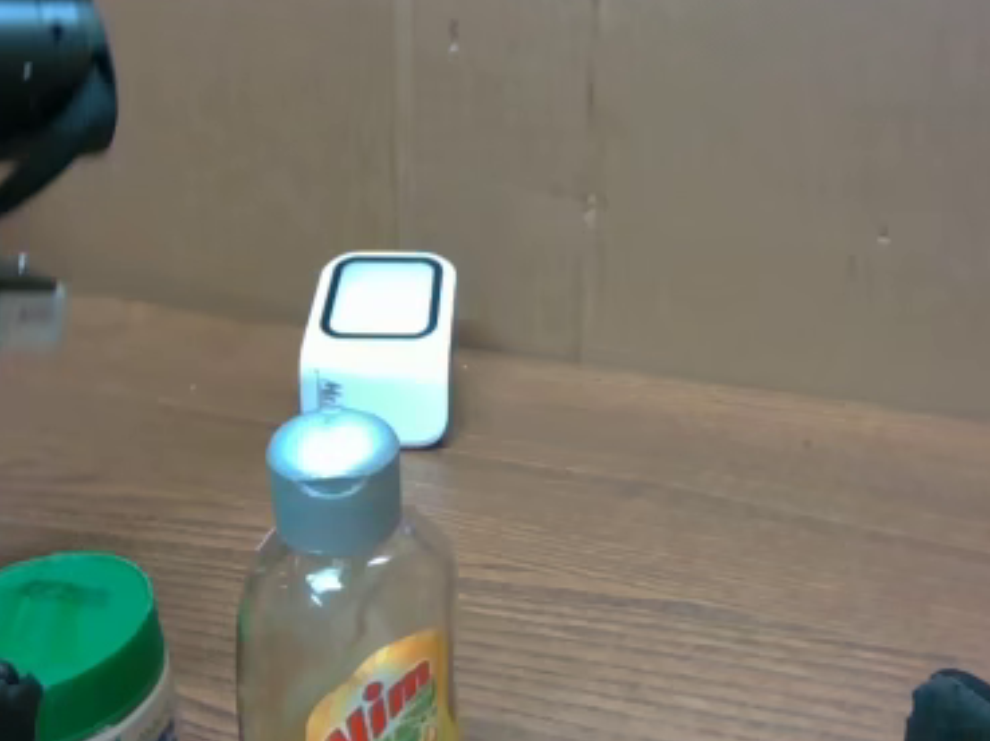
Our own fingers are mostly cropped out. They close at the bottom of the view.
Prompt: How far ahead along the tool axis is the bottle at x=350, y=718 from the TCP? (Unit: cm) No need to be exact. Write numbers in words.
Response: Nine centimetres

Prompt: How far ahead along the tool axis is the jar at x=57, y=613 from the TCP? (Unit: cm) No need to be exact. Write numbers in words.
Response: Fourteen centimetres

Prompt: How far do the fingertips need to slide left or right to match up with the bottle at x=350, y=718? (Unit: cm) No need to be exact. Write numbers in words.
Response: Left: four centimetres

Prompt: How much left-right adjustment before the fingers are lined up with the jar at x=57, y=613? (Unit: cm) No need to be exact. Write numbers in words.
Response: Left: thirteen centimetres

